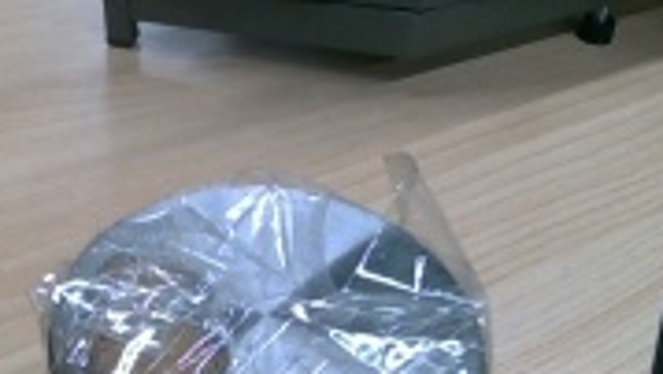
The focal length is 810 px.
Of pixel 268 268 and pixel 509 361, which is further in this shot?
pixel 509 361

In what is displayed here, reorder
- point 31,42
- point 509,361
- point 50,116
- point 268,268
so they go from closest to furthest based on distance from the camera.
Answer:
point 268,268, point 509,361, point 50,116, point 31,42

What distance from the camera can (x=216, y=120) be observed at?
348mm

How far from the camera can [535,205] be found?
327 mm

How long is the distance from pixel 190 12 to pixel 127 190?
118 mm

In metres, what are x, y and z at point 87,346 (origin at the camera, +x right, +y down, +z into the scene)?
(-0.033, 0.021, 0.104)

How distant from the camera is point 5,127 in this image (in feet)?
1.064

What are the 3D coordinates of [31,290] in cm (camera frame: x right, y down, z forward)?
(-9.9, 3.4, 25.3)

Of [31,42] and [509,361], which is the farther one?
[31,42]

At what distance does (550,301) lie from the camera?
0.927 ft

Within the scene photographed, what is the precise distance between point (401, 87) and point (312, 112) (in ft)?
0.169

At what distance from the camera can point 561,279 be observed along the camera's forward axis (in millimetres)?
293

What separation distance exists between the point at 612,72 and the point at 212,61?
19.9 cm

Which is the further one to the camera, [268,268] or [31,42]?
[31,42]

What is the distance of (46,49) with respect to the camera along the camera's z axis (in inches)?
15.08

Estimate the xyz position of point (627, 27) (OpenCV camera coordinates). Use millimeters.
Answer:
(157, -85, 473)

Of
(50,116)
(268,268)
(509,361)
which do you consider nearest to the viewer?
(268,268)

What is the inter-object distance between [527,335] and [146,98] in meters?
0.191

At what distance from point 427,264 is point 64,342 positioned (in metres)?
0.055

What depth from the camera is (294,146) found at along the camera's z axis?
1.112ft

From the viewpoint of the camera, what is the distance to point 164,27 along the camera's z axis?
41.6 cm

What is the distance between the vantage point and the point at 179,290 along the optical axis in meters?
0.113

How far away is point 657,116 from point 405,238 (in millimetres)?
304
